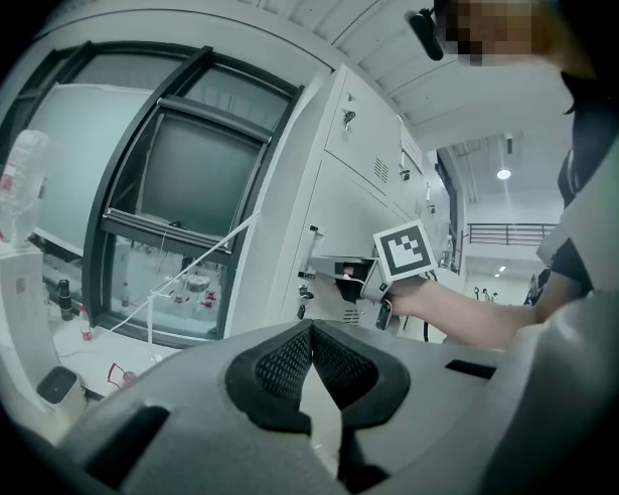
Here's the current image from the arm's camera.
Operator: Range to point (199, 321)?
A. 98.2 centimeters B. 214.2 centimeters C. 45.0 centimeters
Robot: A.
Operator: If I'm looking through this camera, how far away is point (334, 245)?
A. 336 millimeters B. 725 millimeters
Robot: A.
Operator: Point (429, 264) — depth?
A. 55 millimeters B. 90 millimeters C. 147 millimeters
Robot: C.
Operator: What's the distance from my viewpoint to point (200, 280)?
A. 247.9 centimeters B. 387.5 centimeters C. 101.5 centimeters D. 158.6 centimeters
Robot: C.
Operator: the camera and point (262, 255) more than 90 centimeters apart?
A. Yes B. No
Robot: B.
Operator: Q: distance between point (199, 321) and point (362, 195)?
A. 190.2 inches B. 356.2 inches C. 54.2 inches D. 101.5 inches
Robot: C.
